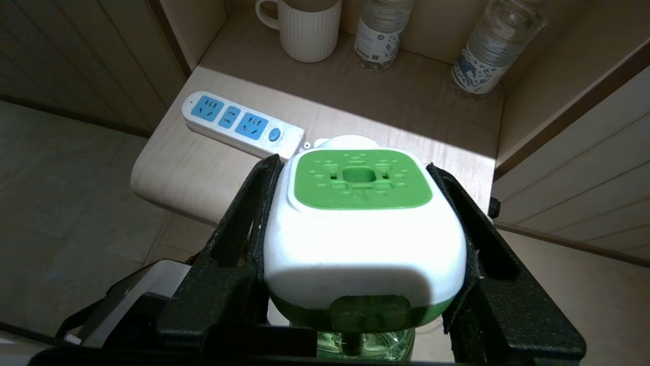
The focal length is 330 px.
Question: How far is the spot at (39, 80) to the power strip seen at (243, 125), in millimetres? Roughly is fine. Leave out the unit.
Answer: 1095

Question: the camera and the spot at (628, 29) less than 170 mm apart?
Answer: No.

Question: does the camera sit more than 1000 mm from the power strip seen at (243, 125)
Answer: No.

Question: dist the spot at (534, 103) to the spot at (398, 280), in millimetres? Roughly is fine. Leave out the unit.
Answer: 427

